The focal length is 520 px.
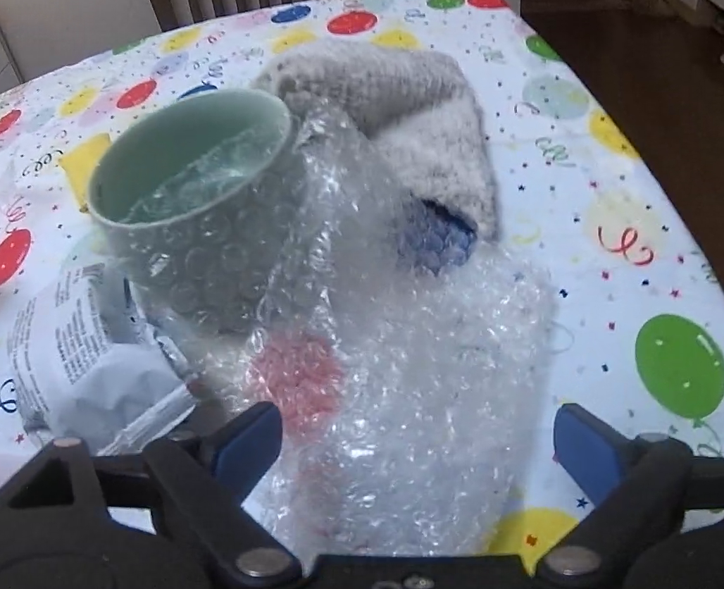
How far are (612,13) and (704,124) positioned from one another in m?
0.937

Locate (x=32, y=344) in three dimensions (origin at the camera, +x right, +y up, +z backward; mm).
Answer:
(-135, -20, -183)

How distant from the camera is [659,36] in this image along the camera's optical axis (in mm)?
1803

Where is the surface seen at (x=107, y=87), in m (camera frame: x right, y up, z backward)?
(-0.243, 0.189, -0.423)

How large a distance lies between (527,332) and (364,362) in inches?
2.59

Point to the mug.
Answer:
[200,202]

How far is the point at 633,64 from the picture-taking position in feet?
5.487

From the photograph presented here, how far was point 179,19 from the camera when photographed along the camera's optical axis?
3.431 feet

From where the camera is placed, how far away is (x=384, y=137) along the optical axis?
271 millimetres

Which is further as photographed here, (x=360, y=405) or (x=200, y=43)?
(x=200, y=43)

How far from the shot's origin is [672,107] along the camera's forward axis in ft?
4.847

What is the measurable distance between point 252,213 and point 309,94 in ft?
0.309

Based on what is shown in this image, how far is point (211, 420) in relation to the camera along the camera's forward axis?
195mm

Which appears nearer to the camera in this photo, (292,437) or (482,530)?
(482,530)

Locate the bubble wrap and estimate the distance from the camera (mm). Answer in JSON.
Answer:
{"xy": [432, 371], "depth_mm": 198}

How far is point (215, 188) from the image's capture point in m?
0.238

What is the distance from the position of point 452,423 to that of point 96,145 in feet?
0.982

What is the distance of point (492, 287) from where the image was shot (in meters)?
0.217

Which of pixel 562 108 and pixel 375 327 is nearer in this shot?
pixel 375 327
